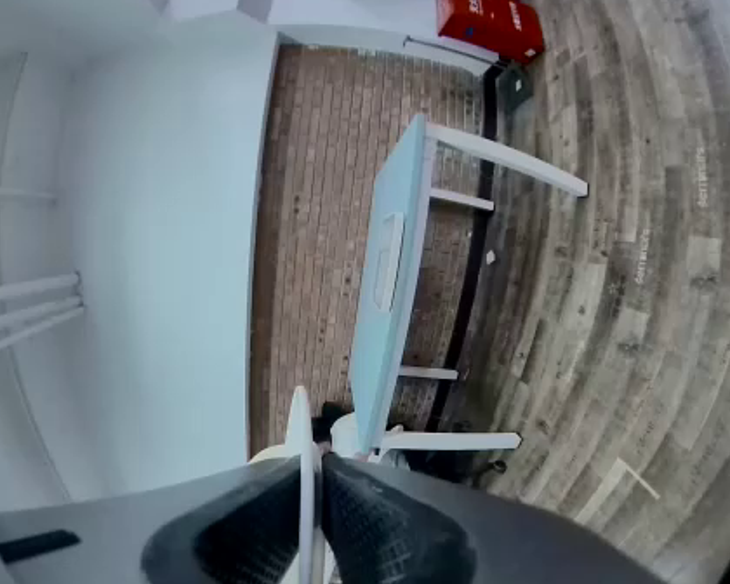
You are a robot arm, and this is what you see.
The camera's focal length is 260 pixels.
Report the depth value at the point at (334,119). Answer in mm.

Roughly 1516 millimeters from the viewpoint.

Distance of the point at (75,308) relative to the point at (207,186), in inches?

About 54.2 inches apart.

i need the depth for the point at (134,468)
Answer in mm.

Close to 1500 millimeters.

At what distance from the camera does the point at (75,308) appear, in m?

Close to 1.227 meters.

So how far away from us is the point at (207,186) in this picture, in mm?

The camera is 1349 millimeters from the point at (207,186).

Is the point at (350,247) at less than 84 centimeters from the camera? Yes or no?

no

